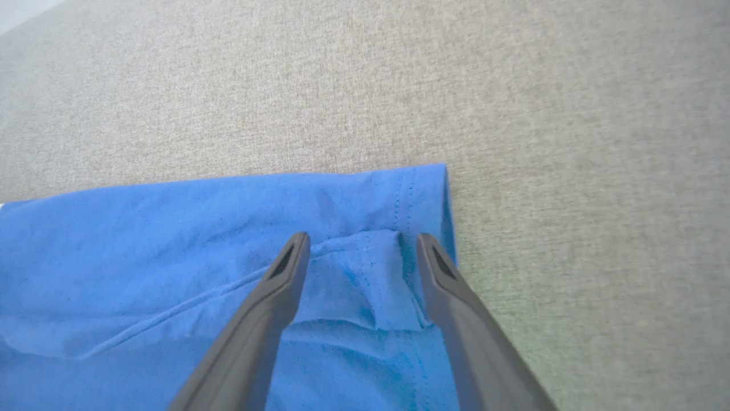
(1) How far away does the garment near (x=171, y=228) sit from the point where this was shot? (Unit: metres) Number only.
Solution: 0.147
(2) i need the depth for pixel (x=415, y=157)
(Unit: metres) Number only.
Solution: 0.133
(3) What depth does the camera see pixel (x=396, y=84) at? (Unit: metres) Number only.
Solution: 0.143
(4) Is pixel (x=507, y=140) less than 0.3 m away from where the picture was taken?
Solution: Yes
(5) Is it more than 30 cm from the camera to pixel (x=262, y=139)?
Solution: No
